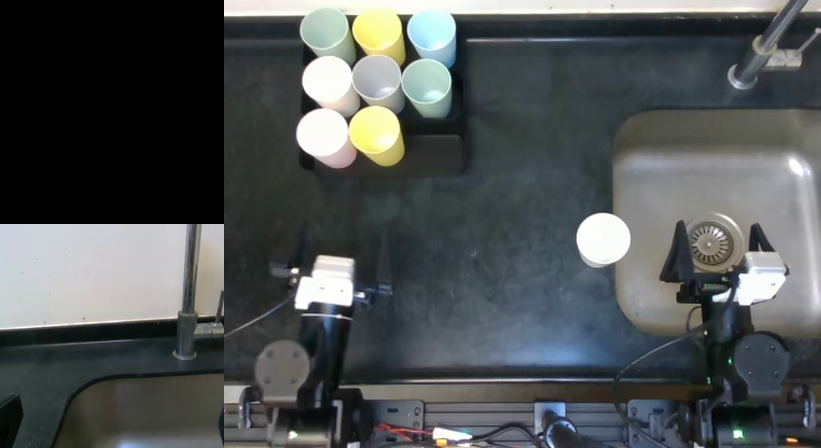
Question: On which side, left or right, of the fingers is the metal faucet near (190, 286)? Answer in a sentence.
Answer: That's right.

Question: Forward distance along the gripper's axis, fingertips to the metal faucet near (190, 286)? Tell me briefly.
Answer: The metal faucet near (190, 286): 297 mm.

